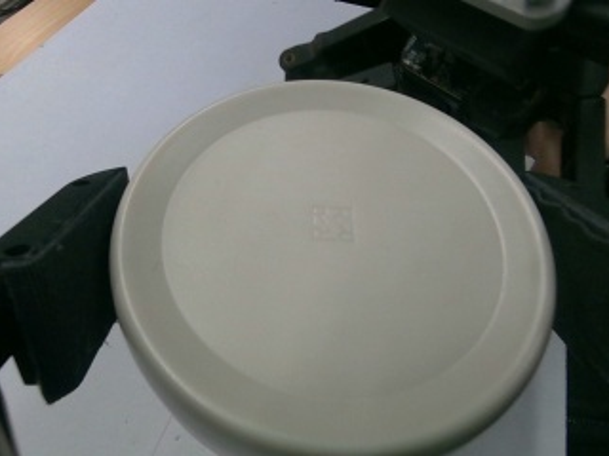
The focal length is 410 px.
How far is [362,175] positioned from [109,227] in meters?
0.05

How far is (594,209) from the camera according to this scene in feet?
0.24

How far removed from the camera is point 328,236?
7.6 centimetres

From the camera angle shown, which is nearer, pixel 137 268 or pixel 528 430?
pixel 137 268

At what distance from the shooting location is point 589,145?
12.3 centimetres

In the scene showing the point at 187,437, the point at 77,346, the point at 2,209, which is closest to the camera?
the point at 77,346

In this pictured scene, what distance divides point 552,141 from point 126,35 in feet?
1.38

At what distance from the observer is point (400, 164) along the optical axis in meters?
0.09

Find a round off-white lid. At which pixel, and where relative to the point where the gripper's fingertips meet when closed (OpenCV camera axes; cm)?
(332, 261), offset (0.3, 1.0, -3.4)

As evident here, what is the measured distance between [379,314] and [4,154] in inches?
14.38

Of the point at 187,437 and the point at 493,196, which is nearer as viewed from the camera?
the point at 493,196

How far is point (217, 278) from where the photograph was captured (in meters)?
0.07

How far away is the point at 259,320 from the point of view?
6.8 cm

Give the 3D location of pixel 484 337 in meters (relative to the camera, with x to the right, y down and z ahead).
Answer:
(0.030, 0.018, 0.068)

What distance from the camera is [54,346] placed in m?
0.07

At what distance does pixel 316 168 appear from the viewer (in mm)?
83

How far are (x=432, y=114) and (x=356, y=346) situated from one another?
0.05 metres

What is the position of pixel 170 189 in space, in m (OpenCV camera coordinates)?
(-0.026, -0.007, 0.079)
